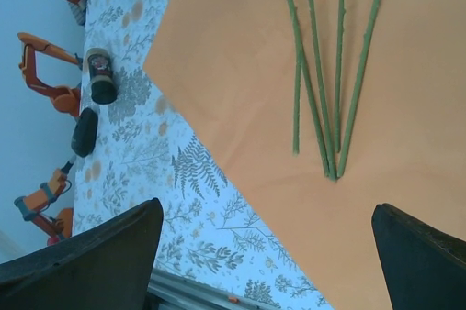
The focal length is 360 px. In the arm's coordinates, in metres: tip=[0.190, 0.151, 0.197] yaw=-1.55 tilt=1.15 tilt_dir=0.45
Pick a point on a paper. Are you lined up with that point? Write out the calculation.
Paper: at (455, 146)
Going straight down, the gripper lands at: (427, 207)
Error right in the picture ≈ 0.024 m
Error up in the picture ≈ 0.048 m
Picture right, in the arm's axes = (cos(yaw), sin(yaw)) = (cos(-1.55), sin(-1.55)) = (0.021, -1.000)
Picture up, in the arm's axes = (-sin(yaw), cos(yaw)) = (1.000, 0.021)
Move = error right × picture right + error up × picture up = 0.024 × (0.021, -1.000) + 0.048 × (1.000, 0.021) = (0.049, -0.023) m
New position = tip + move = (0.190, 0.151) + (0.049, -0.023) = (0.239, 0.128) m
Length of the move = √(0.049² + (-0.023)²) = 0.054 m
Lined up (within 0.02 m)? 0.054 ≥ 0.02, so no
